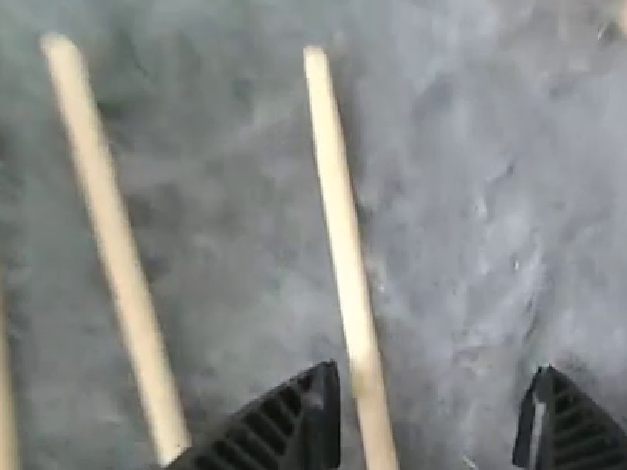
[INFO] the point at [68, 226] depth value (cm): 15
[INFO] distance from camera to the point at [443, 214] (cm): 14
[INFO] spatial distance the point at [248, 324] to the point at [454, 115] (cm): 6
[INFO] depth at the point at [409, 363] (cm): 13
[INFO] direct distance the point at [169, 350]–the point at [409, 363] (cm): 5
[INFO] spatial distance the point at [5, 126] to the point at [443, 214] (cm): 9
